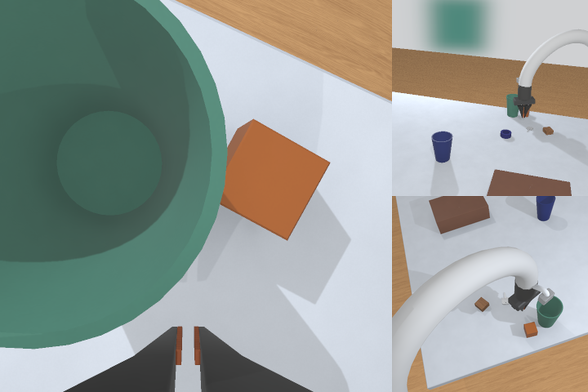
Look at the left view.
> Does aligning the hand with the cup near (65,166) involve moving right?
nope
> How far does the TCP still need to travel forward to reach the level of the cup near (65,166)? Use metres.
0.014 m
